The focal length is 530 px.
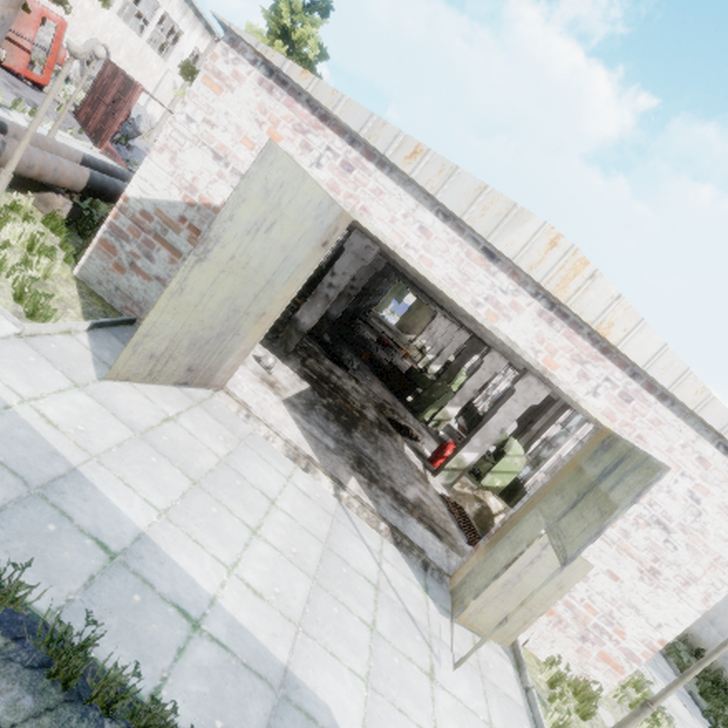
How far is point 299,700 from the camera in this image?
4.92 metres

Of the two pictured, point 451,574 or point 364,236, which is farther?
point 364,236

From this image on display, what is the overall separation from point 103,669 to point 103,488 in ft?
6.80

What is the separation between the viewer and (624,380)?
913cm

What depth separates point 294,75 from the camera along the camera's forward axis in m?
8.64

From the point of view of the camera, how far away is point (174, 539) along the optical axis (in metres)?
5.55

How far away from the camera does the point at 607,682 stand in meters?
9.85

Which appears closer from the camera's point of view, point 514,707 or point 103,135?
point 514,707

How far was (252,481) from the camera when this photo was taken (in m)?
7.84

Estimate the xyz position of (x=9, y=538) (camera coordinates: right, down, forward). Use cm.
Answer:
(-295, 145, 414)

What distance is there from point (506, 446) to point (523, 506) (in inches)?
351

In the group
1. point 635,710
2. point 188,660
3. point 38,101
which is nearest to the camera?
point 188,660

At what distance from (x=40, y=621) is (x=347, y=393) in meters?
13.0

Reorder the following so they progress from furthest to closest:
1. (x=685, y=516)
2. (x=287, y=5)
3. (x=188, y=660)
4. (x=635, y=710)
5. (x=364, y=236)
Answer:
(x=287, y=5) > (x=364, y=236) > (x=685, y=516) > (x=635, y=710) > (x=188, y=660)

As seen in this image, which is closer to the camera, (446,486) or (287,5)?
(446,486)

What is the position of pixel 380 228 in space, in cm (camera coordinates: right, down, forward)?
(25, -226, 909)

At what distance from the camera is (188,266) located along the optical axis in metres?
6.81

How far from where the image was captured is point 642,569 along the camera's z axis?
375 inches

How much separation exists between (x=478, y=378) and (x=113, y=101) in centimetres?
1927

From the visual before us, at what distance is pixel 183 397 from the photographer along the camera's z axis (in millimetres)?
8546

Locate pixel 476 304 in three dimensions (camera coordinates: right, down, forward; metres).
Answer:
(1.87, -0.98, 9.14)

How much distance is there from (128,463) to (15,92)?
21304 millimetres

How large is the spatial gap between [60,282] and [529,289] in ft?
26.1
